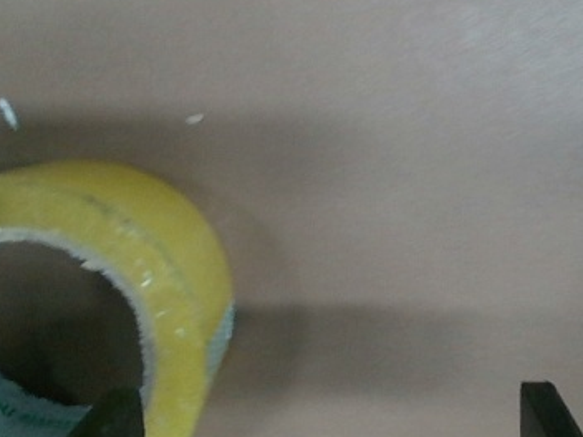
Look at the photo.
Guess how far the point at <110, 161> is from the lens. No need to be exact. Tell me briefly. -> 23 cm.
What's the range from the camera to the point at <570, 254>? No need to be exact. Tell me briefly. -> It's 22 cm away.
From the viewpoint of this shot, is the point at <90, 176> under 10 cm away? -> no
